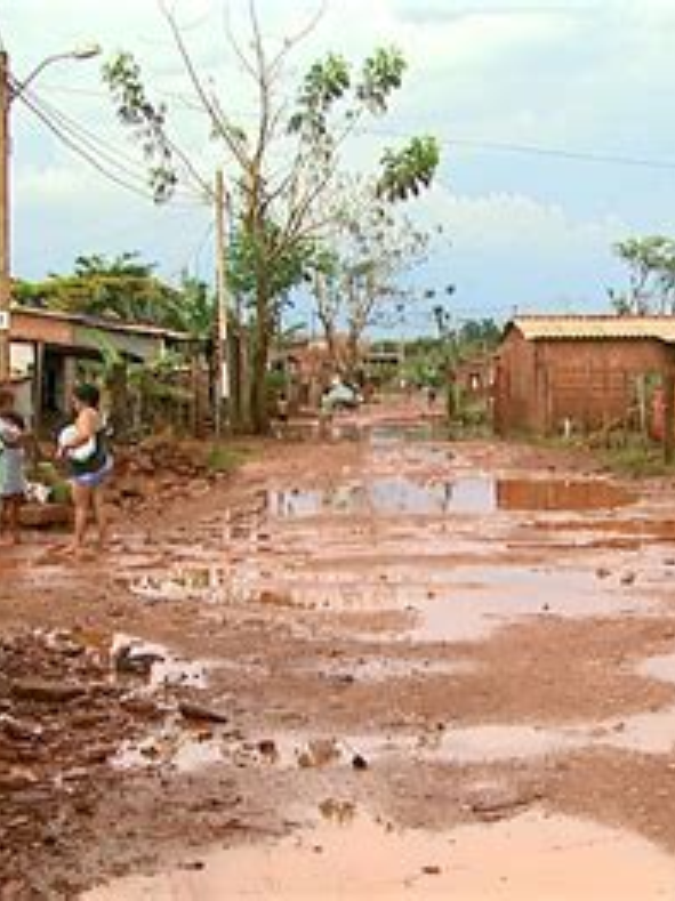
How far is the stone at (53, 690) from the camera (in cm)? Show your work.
Endpoints: (11, 686), (85, 694)
Physical size ≈ 39.4 cm
Size in pixels = √((85 - 11)² + (694 - 686)²) = 74 px
Focal length ≈ 1480 px
Depth = focal length · physical size / size in pixels = 1480 · 39.4 / 74 = 788.0 cm
